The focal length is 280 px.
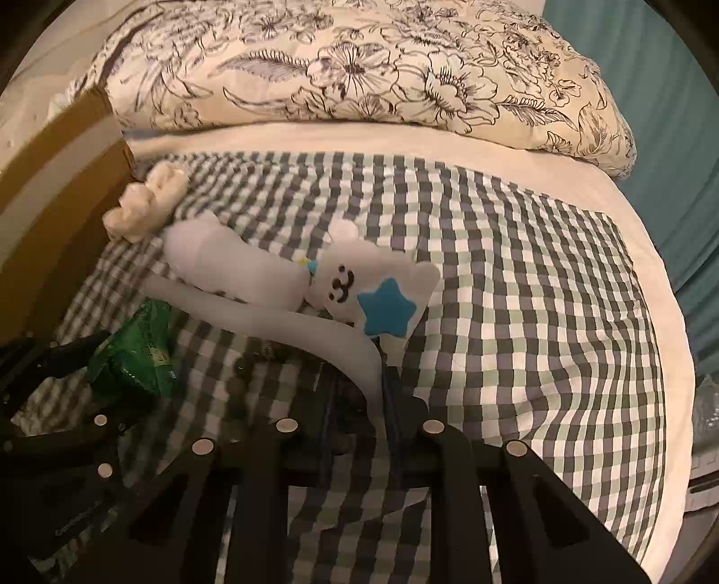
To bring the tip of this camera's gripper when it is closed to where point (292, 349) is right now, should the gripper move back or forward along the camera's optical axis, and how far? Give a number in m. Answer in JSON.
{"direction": "forward", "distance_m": 0.019}

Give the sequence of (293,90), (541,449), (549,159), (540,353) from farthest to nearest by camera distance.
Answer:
(549,159) → (293,90) → (540,353) → (541,449)

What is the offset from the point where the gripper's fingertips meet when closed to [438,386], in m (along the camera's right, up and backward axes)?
(0.041, -0.009, -0.010)

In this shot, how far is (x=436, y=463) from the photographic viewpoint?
0.065m

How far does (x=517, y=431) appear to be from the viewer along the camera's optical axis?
113 mm

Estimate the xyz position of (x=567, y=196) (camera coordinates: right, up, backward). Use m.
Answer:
(0.238, 0.120, -0.233)

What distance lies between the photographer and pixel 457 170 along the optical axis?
0.214 metres

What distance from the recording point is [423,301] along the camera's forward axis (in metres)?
0.123

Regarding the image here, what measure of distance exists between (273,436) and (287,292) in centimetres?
8.5

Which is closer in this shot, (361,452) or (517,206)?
(361,452)

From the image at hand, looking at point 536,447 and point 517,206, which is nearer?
point 536,447

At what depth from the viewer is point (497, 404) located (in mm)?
128

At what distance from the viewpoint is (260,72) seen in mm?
232

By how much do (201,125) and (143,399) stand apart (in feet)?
1.206

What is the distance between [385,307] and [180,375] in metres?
0.126

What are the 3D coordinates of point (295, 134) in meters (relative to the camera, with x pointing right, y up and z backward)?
(-0.075, 0.197, -0.280)

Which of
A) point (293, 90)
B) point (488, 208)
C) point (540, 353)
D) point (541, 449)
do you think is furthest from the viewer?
point (293, 90)

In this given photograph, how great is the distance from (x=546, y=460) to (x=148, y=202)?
0.329 meters

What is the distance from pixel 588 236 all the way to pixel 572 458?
0.195 metres

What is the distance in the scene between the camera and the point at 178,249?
0.142 m

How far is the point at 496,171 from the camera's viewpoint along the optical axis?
9.72 inches

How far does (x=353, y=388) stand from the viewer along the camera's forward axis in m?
0.119

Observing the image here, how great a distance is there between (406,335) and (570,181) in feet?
1.094

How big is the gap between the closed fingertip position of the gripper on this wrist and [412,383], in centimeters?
3.1

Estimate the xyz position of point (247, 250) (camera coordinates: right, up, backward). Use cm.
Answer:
(-6.4, 2.9, -14.9)

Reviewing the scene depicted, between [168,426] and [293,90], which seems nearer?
[168,426]

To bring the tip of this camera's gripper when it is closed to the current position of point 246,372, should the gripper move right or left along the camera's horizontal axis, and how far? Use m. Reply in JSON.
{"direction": "left", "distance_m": 0.064}
